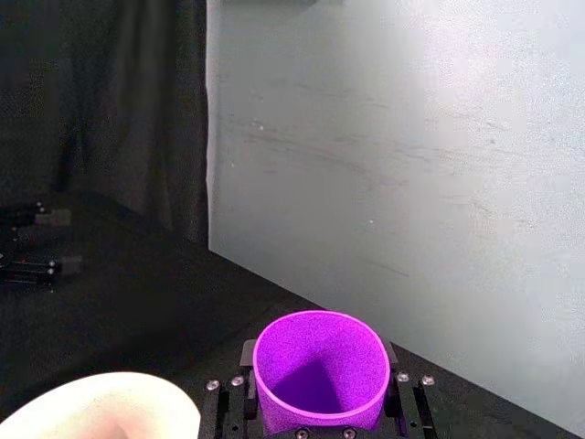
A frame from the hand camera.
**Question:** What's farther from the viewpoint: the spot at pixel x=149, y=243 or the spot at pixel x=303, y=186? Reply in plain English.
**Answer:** Of the spot at pixel x=149, y=243 and the spot at pixel x=303, y=186, the one sitting further away is the spot at pixel x=303, y=186.

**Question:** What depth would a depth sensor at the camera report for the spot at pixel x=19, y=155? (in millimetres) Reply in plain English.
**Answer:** The spot at pixel x=19, y=155 lies at roughly 729 mm from the camera.

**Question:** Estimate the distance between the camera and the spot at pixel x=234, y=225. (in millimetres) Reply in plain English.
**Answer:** The estimated depth of the spot at pixel x=234, y=225 from the camera is 1003 mm.

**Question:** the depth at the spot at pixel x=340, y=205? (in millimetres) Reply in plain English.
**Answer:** The camera depth at the spot at pixel x=340, y=205 is 796 mm.

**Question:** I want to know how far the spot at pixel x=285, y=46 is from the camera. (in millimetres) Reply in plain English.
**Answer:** Along the camera's viewing axis, the spot at pixel x=285, y=46 is 786 mm out.

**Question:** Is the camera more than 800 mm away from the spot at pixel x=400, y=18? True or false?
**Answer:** False

